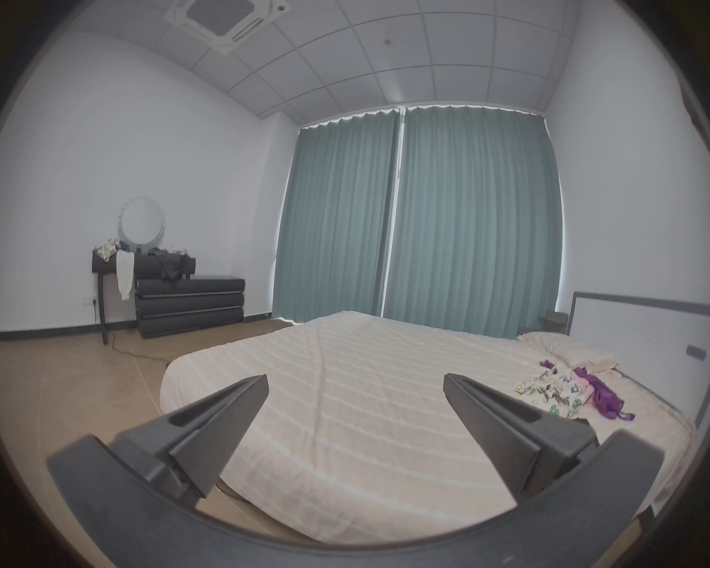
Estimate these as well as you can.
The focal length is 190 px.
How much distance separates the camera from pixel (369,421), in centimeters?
42.8
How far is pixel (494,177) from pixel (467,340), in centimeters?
164.3
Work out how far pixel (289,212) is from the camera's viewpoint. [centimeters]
246.2
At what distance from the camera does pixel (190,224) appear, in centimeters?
168.8
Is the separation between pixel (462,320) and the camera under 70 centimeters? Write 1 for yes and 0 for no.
0
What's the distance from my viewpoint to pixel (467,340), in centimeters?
117.7
